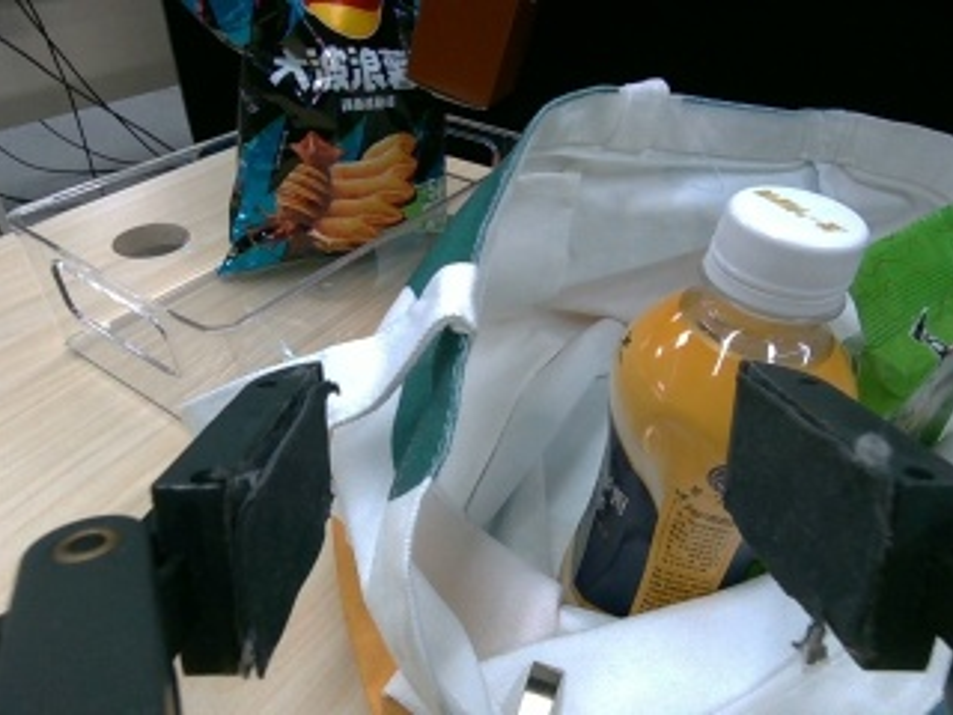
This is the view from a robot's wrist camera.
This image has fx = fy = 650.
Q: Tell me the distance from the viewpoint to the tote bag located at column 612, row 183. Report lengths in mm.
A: 299
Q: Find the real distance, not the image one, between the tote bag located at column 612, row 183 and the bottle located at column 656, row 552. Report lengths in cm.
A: 18.0
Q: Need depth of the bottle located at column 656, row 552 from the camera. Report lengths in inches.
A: 7.1
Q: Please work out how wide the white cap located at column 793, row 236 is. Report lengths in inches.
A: 1.1
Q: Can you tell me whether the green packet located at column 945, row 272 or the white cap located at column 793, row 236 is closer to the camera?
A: white cap
